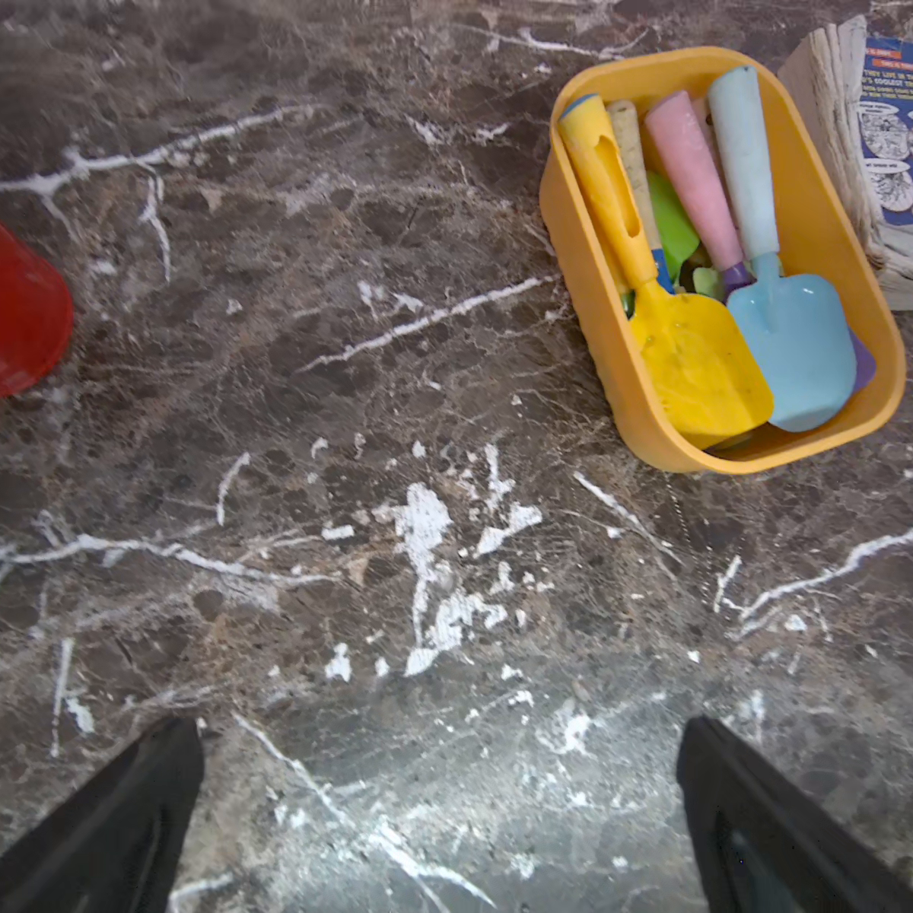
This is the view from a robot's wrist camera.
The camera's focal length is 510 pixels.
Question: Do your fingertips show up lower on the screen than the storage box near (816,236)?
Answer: Yes

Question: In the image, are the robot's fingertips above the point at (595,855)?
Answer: Yes

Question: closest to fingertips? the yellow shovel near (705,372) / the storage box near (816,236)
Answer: The yellow shovel

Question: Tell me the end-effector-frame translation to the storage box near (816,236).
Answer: Right by 24.2 cm / up by 5.7 cm / forward by 28.7 cm

